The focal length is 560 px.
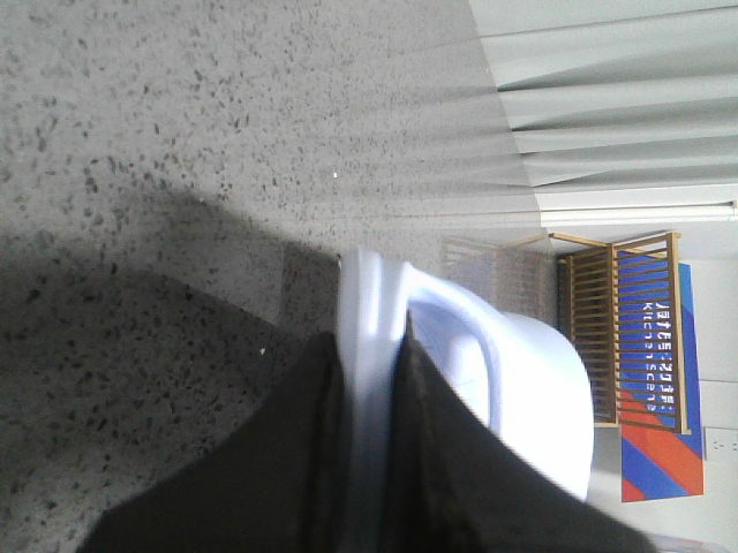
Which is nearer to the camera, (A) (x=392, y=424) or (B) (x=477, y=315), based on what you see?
(A) (x=392, y=424)

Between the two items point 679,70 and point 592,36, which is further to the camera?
point 679,70

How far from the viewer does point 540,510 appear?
6.4 centimetres

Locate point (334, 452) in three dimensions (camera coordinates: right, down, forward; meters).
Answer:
(-0.006, 0.033, 0.093)

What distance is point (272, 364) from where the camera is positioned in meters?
0.202

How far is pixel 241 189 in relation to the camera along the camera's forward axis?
0.608 feet

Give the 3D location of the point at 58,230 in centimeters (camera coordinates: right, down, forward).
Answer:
(-6.7, -0.4, 12.2)

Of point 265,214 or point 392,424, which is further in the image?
point 265,214

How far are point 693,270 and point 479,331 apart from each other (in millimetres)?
1686

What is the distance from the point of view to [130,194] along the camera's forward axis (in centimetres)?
14.2

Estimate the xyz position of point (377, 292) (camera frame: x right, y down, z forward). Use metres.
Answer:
(0.002, 0.009, 0.121)

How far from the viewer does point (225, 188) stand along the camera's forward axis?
0.581ft

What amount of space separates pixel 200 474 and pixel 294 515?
0.015 metres

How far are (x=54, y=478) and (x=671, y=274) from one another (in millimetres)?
1406

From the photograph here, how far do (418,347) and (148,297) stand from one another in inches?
2.95

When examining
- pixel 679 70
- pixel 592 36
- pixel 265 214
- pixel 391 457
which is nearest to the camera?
pixel 391 457

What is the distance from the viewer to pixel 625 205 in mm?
1119

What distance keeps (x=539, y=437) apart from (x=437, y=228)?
257 millimetres

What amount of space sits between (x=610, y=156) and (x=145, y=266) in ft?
2.811

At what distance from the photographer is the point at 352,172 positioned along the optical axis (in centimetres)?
27.2

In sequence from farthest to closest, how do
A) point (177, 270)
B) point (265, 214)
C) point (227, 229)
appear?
point (265, 214)
point (227, 229)
point (177, 270)

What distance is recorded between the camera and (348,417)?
0.109 m

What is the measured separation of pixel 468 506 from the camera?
0.063 meters
